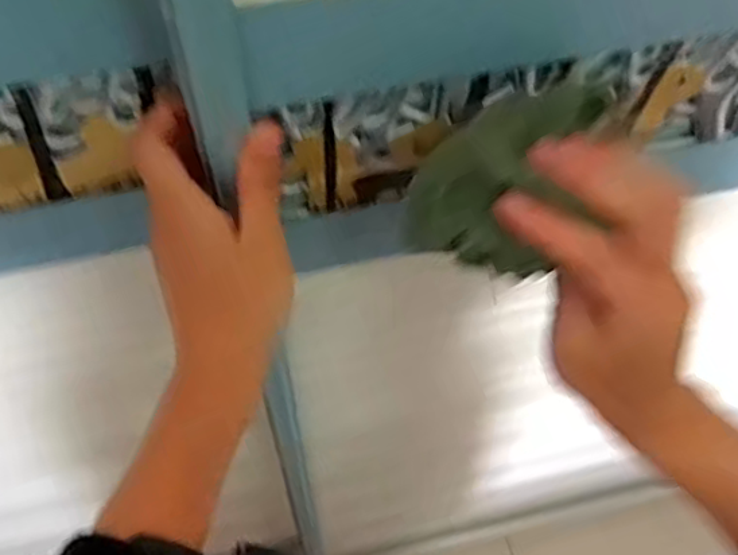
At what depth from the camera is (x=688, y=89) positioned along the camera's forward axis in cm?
39.1

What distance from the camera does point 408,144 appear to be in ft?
1.231

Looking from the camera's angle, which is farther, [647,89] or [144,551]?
[647,89]

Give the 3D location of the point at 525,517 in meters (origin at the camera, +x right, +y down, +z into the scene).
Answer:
(0.271, 0.416, 1.351)

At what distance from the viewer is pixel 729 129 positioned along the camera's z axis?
17.20 inches

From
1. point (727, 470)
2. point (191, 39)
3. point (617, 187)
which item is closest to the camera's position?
point (191, 39)

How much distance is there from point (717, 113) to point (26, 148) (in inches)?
14.02

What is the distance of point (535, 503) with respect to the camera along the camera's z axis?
131.6 centimetres

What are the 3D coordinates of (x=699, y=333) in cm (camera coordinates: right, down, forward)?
(51.8, 8.8, 122.4)

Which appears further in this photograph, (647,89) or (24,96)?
(647,89)

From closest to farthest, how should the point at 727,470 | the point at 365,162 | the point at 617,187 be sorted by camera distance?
the point at 617,187
the point at 727,470
the point at 365,162

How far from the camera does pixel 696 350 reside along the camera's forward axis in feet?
4.045

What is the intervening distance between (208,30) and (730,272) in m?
1.059

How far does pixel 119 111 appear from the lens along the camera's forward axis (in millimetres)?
368

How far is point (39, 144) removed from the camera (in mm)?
371

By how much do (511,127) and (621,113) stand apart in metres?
0.128

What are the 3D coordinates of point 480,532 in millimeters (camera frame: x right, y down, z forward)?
(192, 441, 1351)

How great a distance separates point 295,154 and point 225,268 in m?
0.067

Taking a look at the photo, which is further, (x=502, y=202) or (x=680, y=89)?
(x=680, y=89)

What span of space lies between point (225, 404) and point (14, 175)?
16.6cm

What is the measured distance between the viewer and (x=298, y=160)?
36.8cm

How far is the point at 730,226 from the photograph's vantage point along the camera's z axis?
3.709ft

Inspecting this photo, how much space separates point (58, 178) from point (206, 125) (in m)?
0.117
